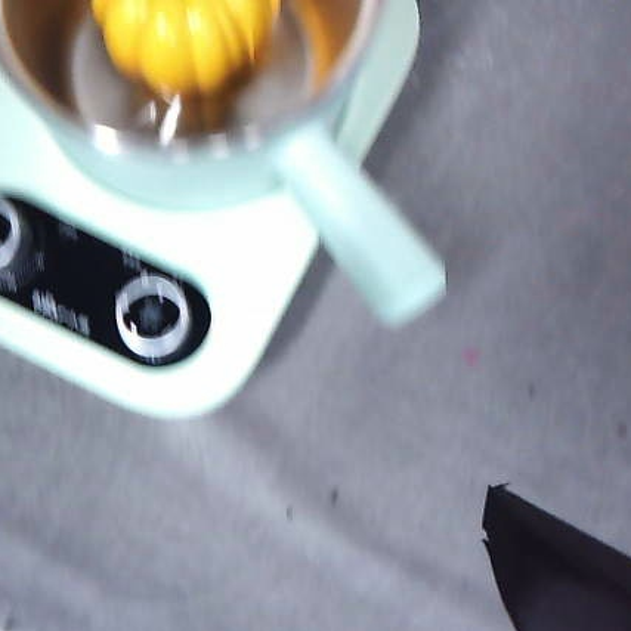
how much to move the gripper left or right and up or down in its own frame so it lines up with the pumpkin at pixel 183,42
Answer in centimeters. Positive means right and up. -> [-2.2, 9.2]
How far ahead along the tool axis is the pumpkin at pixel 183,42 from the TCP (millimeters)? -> 203
